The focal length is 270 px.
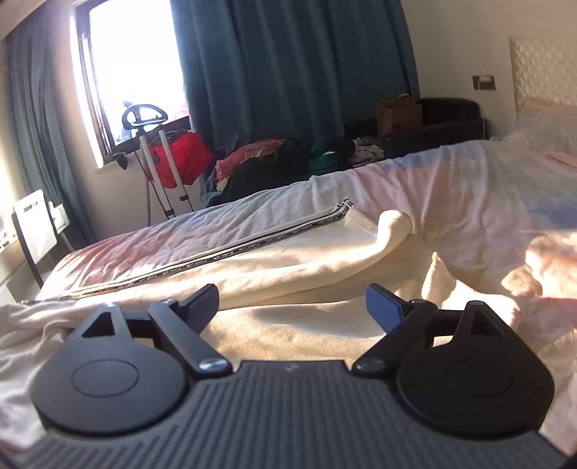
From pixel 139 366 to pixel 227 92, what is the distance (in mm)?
1678

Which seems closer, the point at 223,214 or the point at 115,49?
the point at 223,214

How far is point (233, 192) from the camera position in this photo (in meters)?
1.212

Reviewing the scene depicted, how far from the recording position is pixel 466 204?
1.549 feet

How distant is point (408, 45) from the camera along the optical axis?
1.524 meters

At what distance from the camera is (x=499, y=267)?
1.033 feet

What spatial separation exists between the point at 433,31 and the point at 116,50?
7.316 feet

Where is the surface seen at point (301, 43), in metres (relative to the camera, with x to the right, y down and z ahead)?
(0.054, -1.154, 1.431)

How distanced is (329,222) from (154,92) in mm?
1721

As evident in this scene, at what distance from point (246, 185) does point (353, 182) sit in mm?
647

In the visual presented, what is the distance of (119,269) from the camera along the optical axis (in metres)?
0.541

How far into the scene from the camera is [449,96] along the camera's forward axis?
140.7 cm

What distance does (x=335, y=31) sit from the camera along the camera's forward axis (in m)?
1.433

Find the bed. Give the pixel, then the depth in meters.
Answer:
[469, 188], 0.520 meters

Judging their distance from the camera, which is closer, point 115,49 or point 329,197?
point 329,197

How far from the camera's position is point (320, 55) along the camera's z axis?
4.868 ft

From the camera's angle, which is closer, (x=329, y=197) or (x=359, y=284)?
(x=359, y=284)

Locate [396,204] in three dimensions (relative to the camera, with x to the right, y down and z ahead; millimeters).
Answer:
(213, -43, 529)
